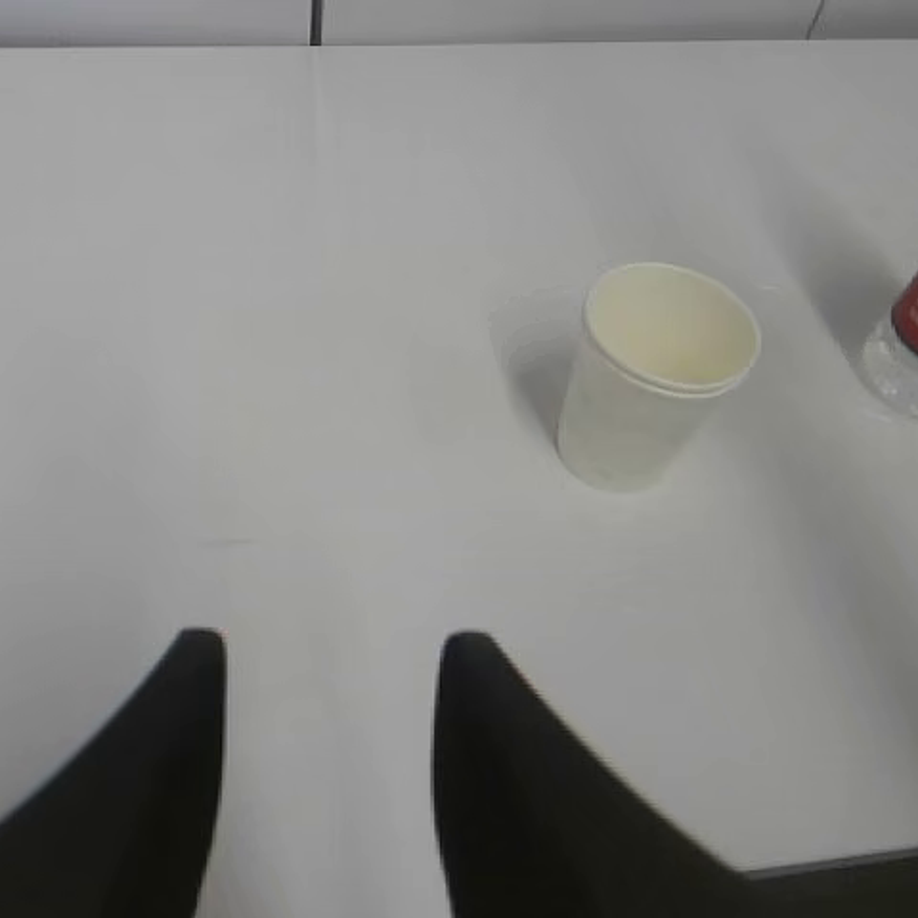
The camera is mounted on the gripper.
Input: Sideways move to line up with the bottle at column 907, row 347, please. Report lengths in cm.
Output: 27.3 to the right
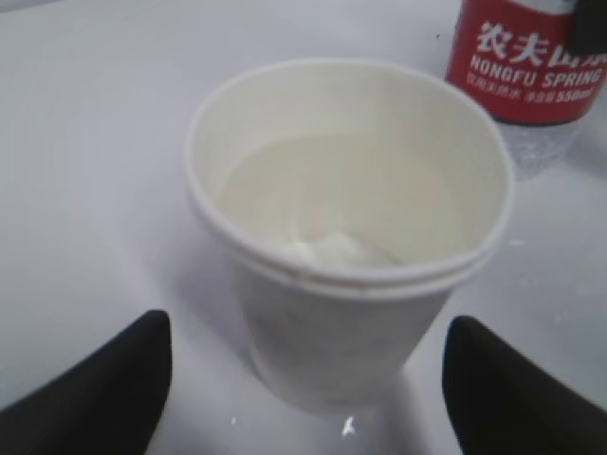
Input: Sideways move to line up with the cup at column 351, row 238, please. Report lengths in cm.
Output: 1.5 to the right
